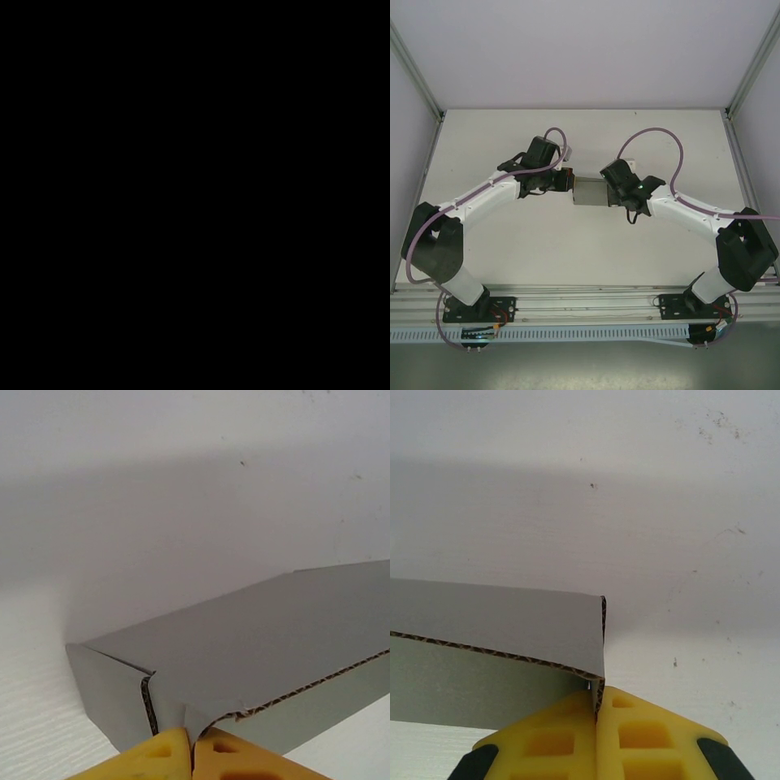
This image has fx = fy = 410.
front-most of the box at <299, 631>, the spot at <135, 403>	the box at <299, 631>
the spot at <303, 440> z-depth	29 cm
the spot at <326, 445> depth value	30 cm
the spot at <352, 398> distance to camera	32 cm
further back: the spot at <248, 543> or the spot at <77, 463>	the spot at <248, 543>
